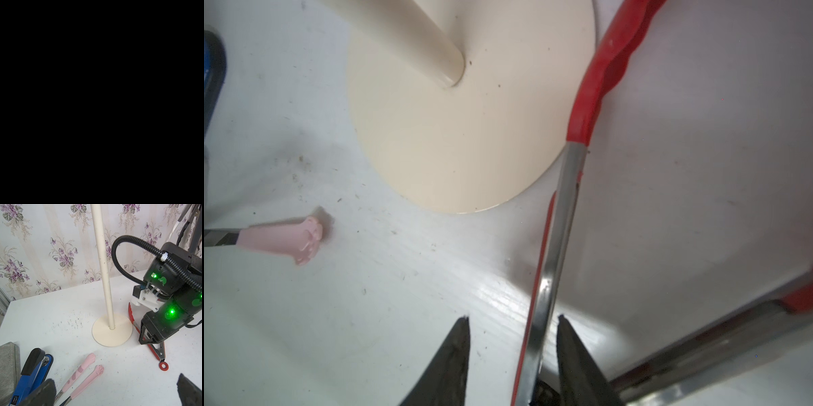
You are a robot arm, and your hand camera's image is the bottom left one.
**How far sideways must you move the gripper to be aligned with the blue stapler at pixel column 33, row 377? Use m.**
Left by 0.202 m

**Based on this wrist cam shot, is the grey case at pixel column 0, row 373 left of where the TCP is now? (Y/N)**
Y

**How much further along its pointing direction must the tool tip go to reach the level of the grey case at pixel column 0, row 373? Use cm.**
15.4 cm

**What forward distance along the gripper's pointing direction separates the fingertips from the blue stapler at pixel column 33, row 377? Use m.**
0.142 m

